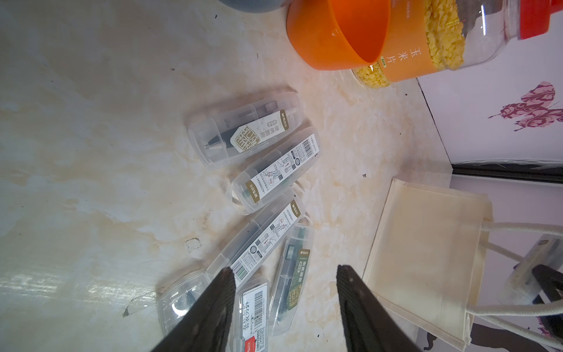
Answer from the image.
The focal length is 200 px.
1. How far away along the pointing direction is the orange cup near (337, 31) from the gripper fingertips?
15.7 centimeters
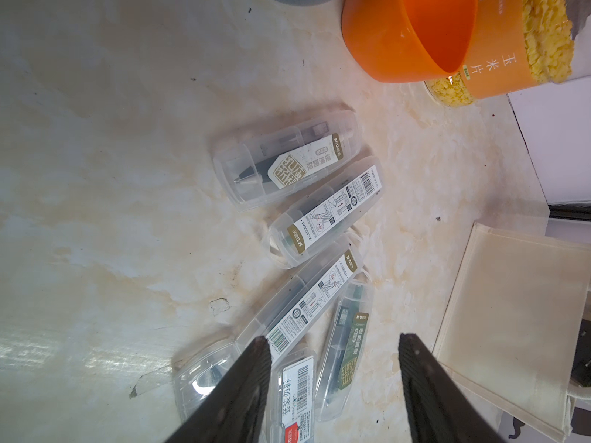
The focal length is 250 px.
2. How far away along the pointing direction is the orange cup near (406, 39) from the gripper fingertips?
15.6 centimeters
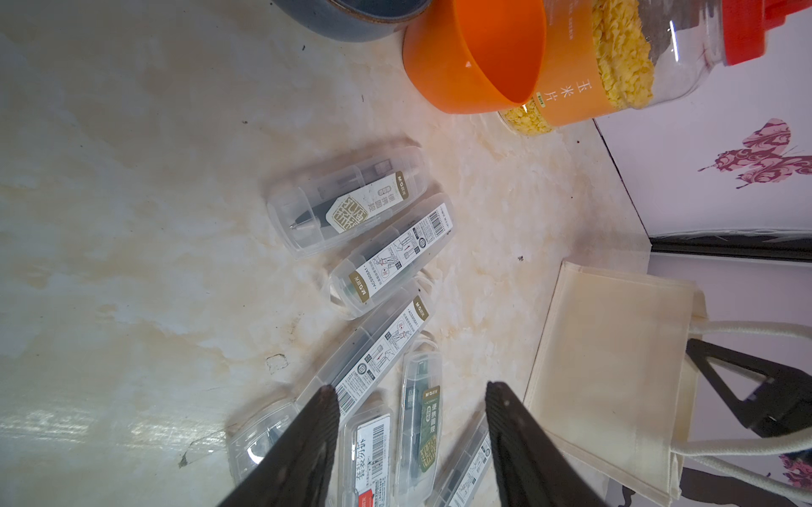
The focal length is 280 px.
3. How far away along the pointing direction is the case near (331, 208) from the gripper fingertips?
12.2 centimeters
